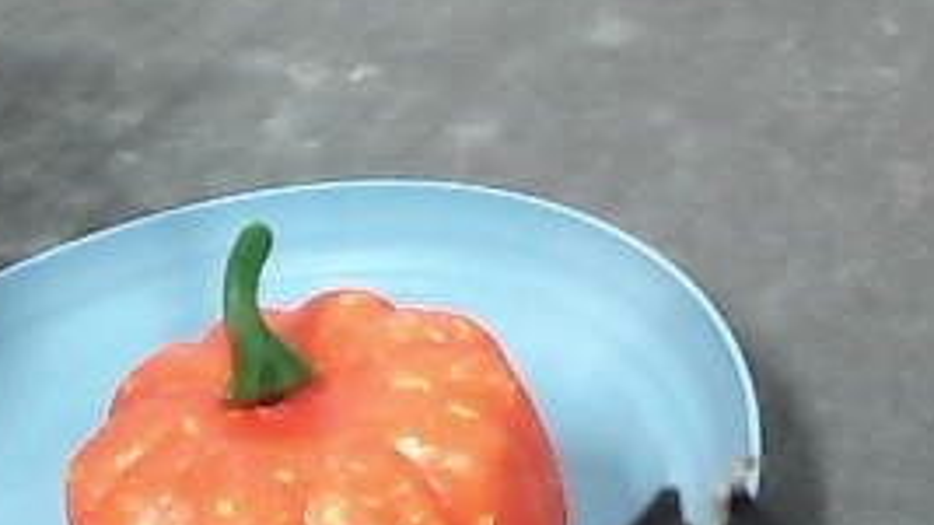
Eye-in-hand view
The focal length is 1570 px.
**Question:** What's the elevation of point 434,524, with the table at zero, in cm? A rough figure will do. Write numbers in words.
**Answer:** five centimetres

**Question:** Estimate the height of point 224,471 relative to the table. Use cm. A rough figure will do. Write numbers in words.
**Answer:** six centimetres

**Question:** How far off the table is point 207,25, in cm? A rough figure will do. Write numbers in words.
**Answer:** zero centimetres

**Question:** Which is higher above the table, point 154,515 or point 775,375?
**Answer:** point 154,515

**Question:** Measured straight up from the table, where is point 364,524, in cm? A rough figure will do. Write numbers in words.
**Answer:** five centimetres

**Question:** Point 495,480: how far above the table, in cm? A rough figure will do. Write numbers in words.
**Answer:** five centimetres

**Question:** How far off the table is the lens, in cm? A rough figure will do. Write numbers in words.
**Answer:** twenty-two centimetres

